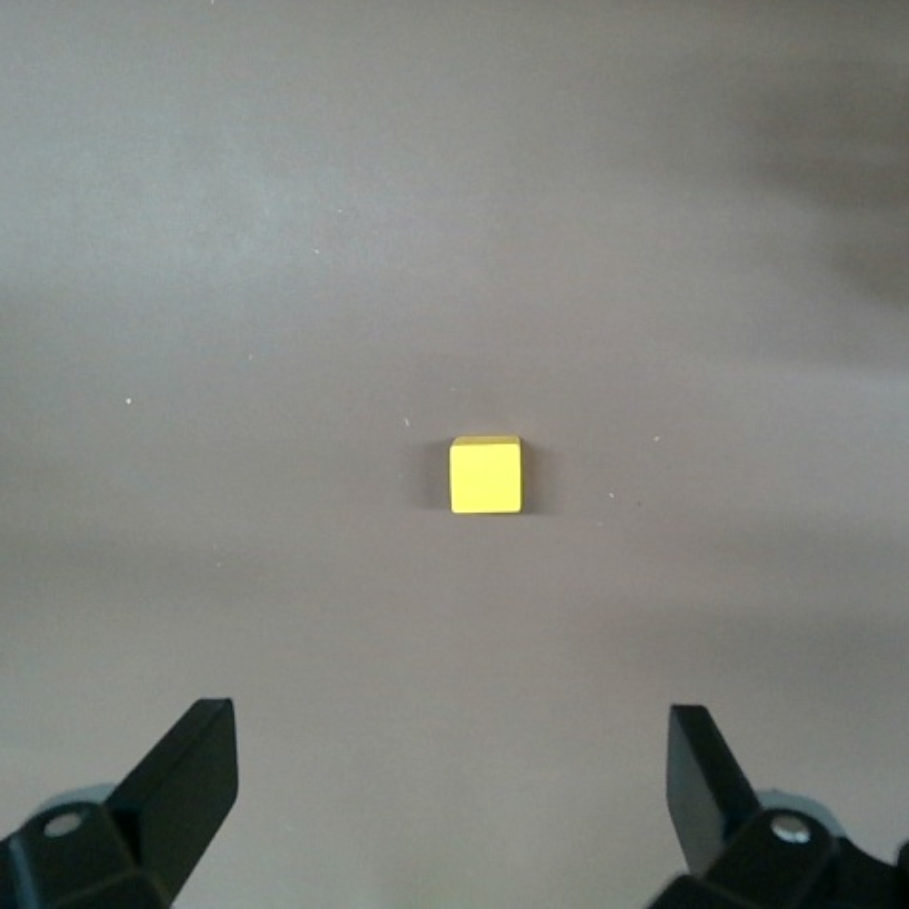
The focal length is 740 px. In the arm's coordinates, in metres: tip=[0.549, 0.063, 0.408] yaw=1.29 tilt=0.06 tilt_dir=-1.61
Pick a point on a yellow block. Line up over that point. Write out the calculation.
Yellow block: at (484, 462)
Going straight down, the gripper lands at: (516, 472)
Offset right in the picture ≈ -0.022 m
Offset up in the picture ≈ 0.008 m
Picture right, in the arm's axes = (cos(yaw), sin(yaw)) = (cos(1.29), sin(1.29)) = (0.277, 0.961)
Picture up, in the arm's axes = (-sin(yaw), cos(yaw)) = (-0.961, 0.277)
Move = offset right × picture right + offset up × picture up = -0.022 × (0.277, 0.961) + 0.008 × (-0.961, 0.277) = (-0.014, -0.019) m
Goal = tip + move = (0.549, 0.063) + (-0.014, -0.019) = (0.535, 0.044) m
Distance to move = √((-0.014)² + (-0.019)²) = 0.024 m
Lined up before the move (within 0.02 m)? 0.024 ≥ 0.02, so no
